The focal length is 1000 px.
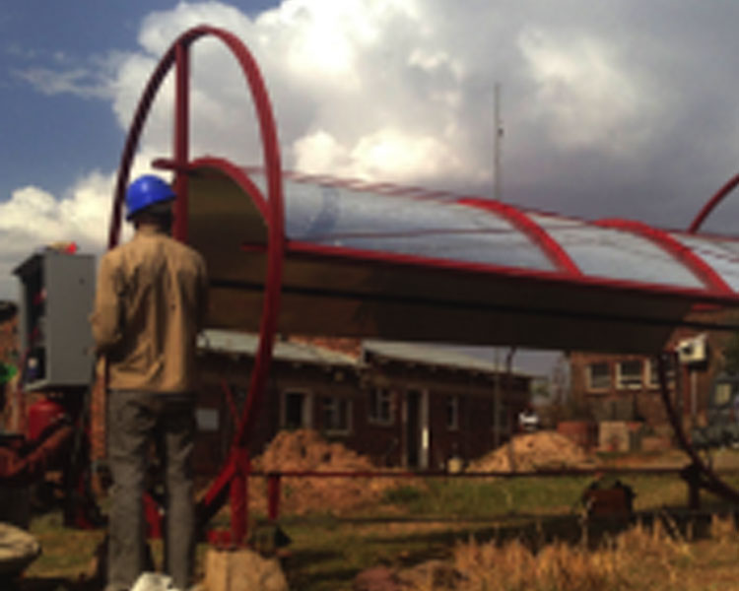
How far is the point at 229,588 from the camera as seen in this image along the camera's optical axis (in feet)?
20.6

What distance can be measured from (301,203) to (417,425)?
981 inches

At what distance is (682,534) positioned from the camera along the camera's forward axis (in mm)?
10203

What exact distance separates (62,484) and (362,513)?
10.1 metres

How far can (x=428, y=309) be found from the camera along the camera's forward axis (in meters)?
11.0

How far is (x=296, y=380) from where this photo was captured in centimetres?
2730

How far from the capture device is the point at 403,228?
8102 millimetres

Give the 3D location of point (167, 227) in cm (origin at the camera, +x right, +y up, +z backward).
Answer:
(-118, 40, -581)

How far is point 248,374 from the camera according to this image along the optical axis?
1022 inches

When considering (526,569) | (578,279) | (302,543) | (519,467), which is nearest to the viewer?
(526,569)

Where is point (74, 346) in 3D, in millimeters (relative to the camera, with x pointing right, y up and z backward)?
(-2231, -384, -7562)

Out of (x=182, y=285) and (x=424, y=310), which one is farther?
(x=424, y=310)

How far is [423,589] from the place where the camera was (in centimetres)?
636

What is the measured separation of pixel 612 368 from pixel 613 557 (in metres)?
35.1

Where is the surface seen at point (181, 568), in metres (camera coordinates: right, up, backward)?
(-1.04, -1.51, -5.54)

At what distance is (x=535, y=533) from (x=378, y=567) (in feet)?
13.4

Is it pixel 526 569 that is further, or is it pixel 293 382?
pixel 293 382

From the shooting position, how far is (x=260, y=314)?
1030 cm

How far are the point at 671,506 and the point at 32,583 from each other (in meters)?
9.29

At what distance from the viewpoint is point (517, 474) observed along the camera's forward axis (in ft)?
33.0

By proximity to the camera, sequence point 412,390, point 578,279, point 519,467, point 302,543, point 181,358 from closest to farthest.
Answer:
point 181,358
point 578,279
point 302,543
point 519,467
point 412,390

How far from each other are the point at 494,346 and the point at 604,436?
23580 mm

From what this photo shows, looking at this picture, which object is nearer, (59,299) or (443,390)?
(59,299)
